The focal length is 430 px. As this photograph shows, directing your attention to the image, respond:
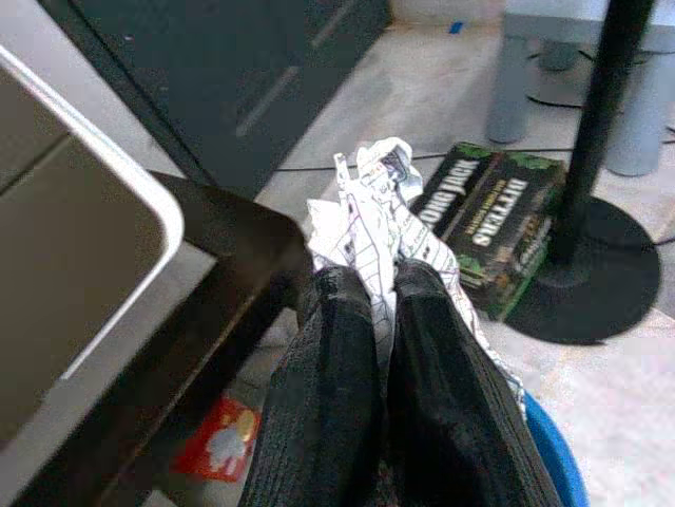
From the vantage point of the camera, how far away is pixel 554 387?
0.630 meters

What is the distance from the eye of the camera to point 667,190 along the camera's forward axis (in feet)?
2.409

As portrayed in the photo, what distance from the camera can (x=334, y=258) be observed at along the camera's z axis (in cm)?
9.3

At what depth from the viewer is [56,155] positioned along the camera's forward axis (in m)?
0.210

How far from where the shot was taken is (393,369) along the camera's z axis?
0.233 feet

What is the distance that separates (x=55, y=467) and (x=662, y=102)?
90.2 centimetres

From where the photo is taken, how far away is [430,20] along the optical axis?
3.761 feet

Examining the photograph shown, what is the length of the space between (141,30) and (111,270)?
623 millimetres

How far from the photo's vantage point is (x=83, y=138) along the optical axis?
0.712 feet

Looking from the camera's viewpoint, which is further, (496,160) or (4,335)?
(496,160)

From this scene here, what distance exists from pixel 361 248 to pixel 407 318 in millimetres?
20

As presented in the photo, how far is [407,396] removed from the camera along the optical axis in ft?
0.206

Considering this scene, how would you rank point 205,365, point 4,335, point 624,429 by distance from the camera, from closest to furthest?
point 4,335, point 205,365, point 624,429

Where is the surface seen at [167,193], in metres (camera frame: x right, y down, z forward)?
(-0.102, -0.033, 0.252)

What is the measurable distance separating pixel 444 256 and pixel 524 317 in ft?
2.075

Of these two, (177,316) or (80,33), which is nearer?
(177,316)

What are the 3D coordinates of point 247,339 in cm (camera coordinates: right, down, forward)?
(-8.0, 7.8, 37.1)

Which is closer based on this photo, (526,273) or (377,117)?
(526,273)

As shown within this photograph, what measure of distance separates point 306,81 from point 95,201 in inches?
34.31

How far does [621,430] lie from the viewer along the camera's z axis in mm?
582

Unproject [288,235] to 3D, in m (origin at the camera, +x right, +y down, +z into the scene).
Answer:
(-0.044, -0.013, 0.375)

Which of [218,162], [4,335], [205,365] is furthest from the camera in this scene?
[218,162]

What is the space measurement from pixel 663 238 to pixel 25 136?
844 mm
